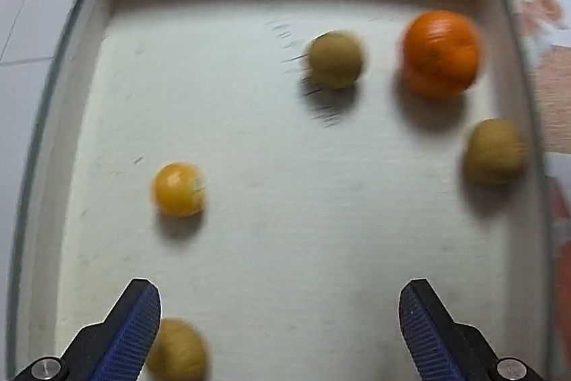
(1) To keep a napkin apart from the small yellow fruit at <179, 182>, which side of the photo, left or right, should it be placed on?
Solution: Right
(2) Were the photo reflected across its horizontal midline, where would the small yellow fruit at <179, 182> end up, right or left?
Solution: Left
